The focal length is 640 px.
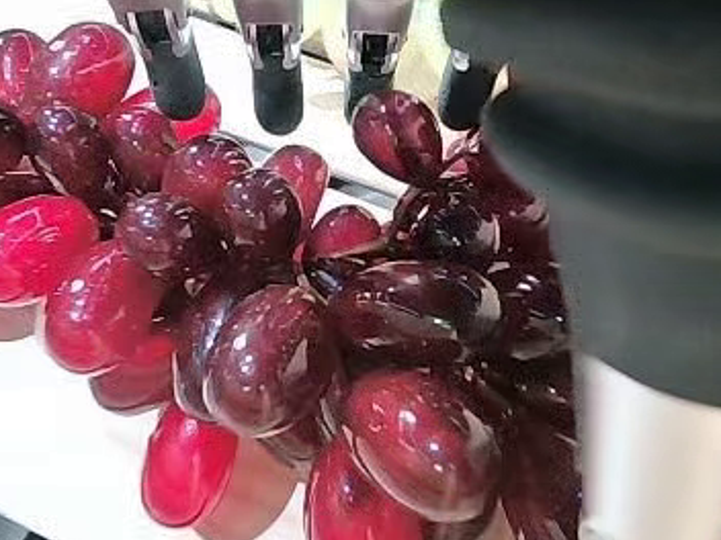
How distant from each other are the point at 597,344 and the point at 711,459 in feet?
0.048

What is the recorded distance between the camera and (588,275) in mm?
65

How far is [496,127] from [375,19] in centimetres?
9.3

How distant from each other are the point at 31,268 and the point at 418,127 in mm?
96

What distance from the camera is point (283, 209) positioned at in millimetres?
149

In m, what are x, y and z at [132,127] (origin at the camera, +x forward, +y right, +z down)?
(0.170, -0.062, -0.038)

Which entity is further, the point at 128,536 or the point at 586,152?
the point at 128,536

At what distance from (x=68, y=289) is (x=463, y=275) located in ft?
0.277

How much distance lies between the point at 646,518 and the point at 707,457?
0.015m

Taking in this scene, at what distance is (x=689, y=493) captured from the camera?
67mm

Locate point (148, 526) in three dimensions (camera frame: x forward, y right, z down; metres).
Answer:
(0.141, -0.047, 0.057)

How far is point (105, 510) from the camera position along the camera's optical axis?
14.1cm

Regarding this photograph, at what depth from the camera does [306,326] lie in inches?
4.87

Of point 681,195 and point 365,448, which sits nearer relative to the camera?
point 681,195

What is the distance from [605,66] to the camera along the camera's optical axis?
51mm

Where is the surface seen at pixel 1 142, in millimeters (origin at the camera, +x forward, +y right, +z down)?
(152, -87, -31)

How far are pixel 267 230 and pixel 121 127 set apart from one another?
57 mm

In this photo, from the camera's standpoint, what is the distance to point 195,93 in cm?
15.5

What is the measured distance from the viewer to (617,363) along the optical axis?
0.069m

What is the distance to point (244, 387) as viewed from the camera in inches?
4.55
